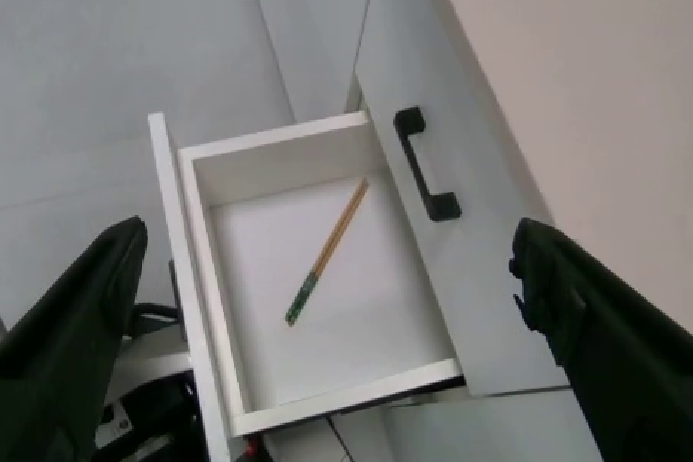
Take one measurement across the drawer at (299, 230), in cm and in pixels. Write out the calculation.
True size ≈ 32.3 cm
Opposite edges: (279, 129), (335, 410)
Size in the image = √((335 − 279)² + (410 − 129)²) = 287 px
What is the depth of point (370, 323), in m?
0.625
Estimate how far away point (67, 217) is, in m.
1.068
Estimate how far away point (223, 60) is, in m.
1.176
